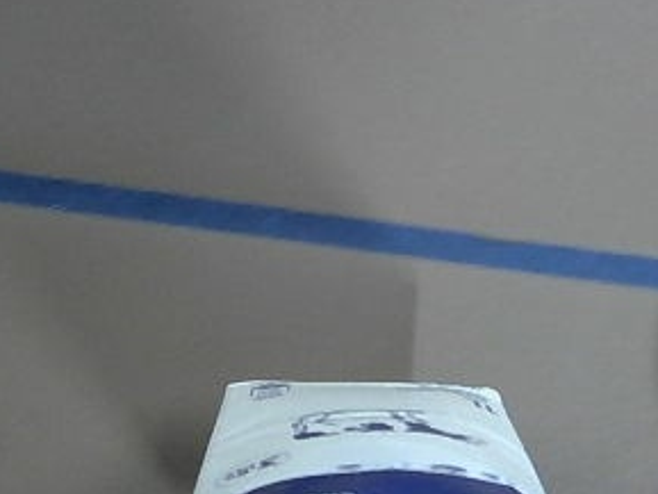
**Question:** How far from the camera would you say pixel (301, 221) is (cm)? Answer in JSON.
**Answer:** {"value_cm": 32.3}

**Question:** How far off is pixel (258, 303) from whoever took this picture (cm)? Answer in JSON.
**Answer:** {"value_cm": 32.5}

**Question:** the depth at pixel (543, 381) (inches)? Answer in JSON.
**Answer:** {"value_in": 13.2}

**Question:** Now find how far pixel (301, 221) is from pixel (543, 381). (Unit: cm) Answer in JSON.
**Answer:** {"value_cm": 9.2}

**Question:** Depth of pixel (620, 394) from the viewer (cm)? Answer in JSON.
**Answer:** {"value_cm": 33.6}

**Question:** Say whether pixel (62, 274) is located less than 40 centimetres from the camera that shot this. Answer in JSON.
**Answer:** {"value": true}

